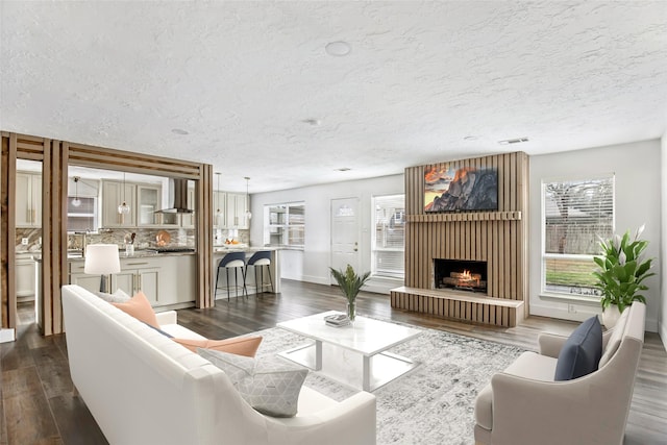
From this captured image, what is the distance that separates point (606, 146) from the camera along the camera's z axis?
4.81m

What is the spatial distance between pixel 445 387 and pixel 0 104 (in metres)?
4.72

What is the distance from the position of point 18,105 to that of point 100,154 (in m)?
1.64

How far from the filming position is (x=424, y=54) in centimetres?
236

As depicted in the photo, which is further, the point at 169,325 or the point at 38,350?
the point at 38,350

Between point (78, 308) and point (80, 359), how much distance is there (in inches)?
15.7

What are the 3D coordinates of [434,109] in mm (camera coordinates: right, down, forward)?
(978, -1095, 3396)

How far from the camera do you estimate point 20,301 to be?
6.38 meters

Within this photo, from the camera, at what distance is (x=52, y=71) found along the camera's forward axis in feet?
8.50

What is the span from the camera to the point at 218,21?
6.56 ft

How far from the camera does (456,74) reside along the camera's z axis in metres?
2.64

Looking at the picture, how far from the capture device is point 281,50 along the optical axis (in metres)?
2.32

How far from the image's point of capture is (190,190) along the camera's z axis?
9.26 metres

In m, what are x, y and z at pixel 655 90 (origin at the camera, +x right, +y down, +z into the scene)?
(2.68, -1.10, 2.91)

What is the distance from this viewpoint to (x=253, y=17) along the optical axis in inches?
77.1

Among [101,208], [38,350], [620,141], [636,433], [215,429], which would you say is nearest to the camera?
[215,429]

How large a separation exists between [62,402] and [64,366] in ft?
2.91

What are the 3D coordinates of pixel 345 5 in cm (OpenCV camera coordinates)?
(6, -115, 185)

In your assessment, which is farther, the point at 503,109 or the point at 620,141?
the point at 620,141

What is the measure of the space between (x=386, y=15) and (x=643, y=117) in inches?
130

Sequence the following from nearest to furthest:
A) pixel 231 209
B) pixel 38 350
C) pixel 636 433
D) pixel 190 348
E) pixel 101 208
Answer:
pixel 190 348 → pixel 636 433 → pixel 38 350 → pixel 101 208 → pixel 231 209

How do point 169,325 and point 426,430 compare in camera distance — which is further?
point 169,325

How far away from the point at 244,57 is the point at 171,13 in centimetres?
57
